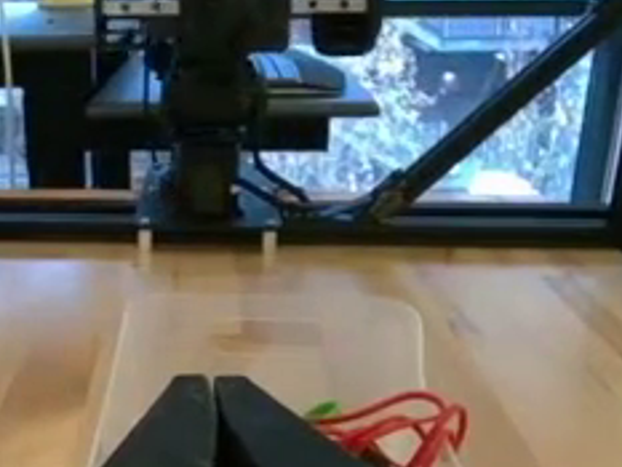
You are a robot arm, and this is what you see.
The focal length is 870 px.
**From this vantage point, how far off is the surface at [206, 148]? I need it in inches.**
29.2 inches.

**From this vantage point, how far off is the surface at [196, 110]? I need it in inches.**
27.8 inches.

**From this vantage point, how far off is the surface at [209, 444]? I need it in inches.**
3.3 inches.

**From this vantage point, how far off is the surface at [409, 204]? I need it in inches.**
32.1 inches.

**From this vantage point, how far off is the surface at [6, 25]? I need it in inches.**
42.8 inches.

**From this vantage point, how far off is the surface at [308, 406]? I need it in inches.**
19.7 inches.

